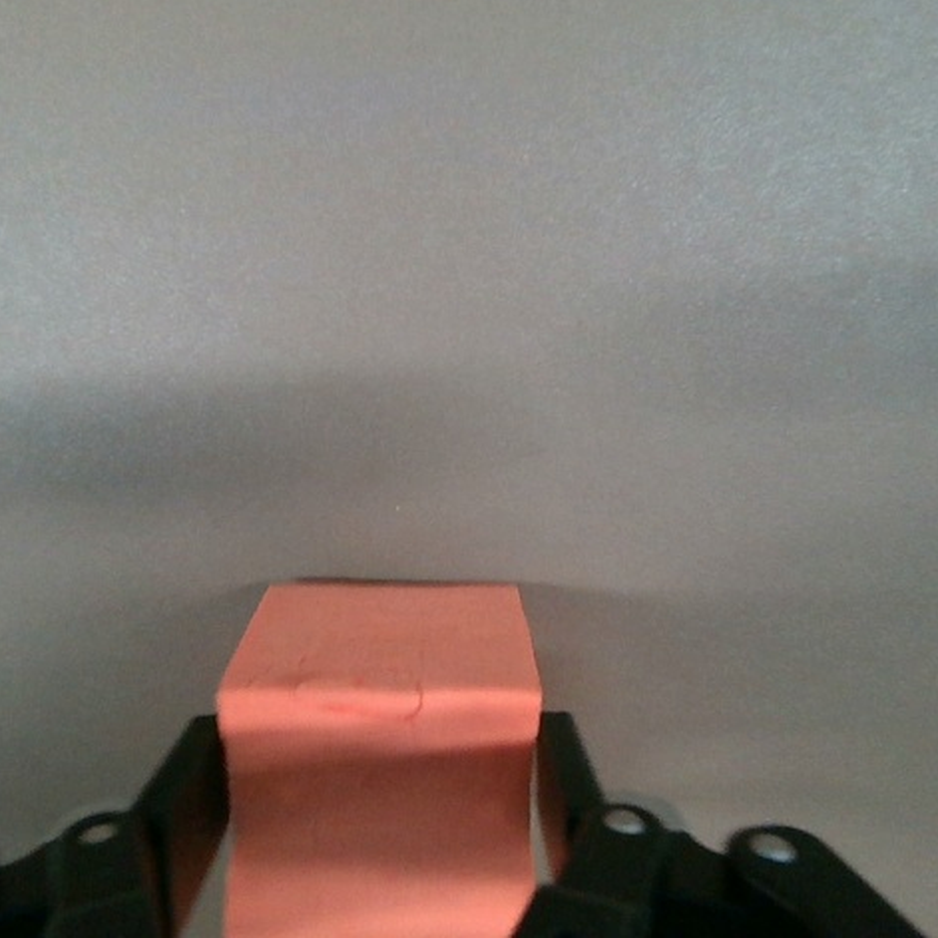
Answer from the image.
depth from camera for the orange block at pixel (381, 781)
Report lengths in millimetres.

142 mm.

